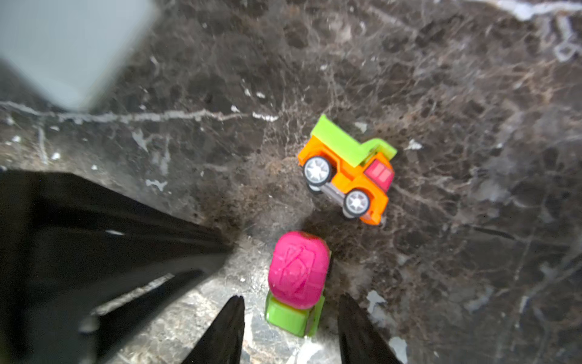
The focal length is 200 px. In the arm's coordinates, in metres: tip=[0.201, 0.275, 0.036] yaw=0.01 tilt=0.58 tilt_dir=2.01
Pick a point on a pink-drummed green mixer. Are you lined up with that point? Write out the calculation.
Pink-drummed green mixer: at (298, 271)
Spot straight below the gripper: (289, 303)
Offset right in the image ≈ 0.006 m
Offset up in the image ≈ 0.017 m
Image right, in the arm's axes = (cos(yaw), sin(yaw)) = (cos(0.01), sin(0.01)) = (1.000, 0.010)
Image up, in the arm's axes = (-sin(yaw), cos(yaw)) = (-0.010, 1.000)
Move = offset right * image right + offset up * image up = 0.006 * (1.000, 0.010) + 0.017 * (-0.010, 1.000) = (0.006, 0.017) m
Goal = tip + move = (0.201, 0.275) + (0.006, 0.017) = (0.207, 0.292) m
Distance to move = sqrt(0.006^2 + 0.017^2) = 0.018 m
Lined up (within 0.02 m)? 0.018 < 0.02, so yes
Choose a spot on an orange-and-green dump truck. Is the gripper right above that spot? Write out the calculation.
Orange-and-green dump truck: at (346, 170)
Spot straight below the gripper: (289, 303)
Offset right in the image ≈ 0.027 m
Offset up in the image ≈ 0.058 m
Image right, in the arm's axes = (cos(yaw), sin(yaw)) = (cos(0.01), sin(0.01)) = (1.000, 0.010)
Image up, in the arm's axes = (-sin(yaw), cos(yaw)) = (-0.010, 1.000)
Move = offset right * image right + offset up * image up = 0.027 * (1.000, 0.010) + 0.058 * (-0.010, 1.000) = (0.026, 0.058) m
Goal = tip + move = (0.201, 0.275) + (0.026, 0.058) = (0.227, 0.333) m
Distance to move = sqrt(0.026^2 + 0.058^2) = 0.064 m
Lined up (within 0.02 m)? 0.064 >= 0.02, so no
